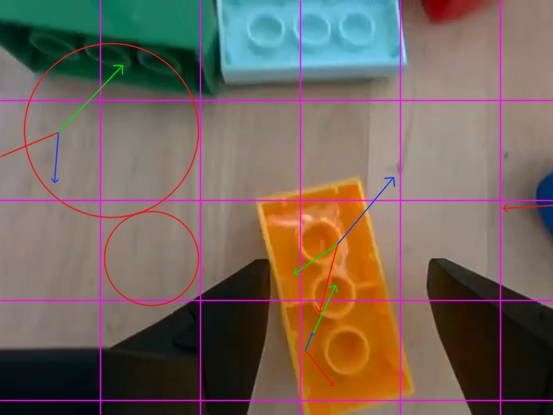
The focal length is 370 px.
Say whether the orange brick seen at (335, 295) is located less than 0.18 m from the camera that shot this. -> yep
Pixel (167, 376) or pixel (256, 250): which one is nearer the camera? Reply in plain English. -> Pixel (167, 376) is closer.
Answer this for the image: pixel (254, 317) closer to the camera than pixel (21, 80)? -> yep
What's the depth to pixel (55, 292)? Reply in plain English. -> Estimated at 0.126 m.
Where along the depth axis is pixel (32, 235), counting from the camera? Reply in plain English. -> About 0.129 m from the camera.
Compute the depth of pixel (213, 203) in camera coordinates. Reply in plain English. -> Its depth is about 0.131 m.
